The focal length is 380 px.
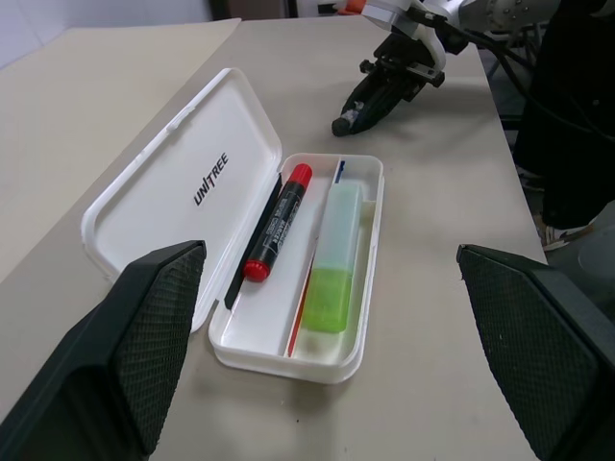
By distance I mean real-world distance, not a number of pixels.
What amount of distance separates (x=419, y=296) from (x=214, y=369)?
123 mm

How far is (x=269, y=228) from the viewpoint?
0.267m

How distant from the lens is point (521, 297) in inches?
2.90

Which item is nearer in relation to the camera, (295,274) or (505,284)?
(505,284)

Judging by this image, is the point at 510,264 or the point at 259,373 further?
the point at 259,373

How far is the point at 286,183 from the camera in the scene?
0.311m

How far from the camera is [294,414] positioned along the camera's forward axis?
0.615 ft

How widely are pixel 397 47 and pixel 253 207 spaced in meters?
0.213

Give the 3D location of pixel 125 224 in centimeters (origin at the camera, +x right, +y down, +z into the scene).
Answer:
(-9.0, -0.4, 18.6)

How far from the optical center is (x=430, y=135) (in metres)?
0.353

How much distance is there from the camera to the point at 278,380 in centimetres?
20.0

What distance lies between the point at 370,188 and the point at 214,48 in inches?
18.61

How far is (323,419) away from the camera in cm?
18.3

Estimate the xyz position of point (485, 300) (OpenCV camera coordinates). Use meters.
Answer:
(0.042, 0.016, 0.088)

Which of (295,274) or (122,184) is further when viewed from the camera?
(295,274)

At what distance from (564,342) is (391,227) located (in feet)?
0.684

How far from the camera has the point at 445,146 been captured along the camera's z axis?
1.113 ft

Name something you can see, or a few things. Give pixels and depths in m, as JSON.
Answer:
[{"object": "red marker", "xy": [278, 221], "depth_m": 0.272}]
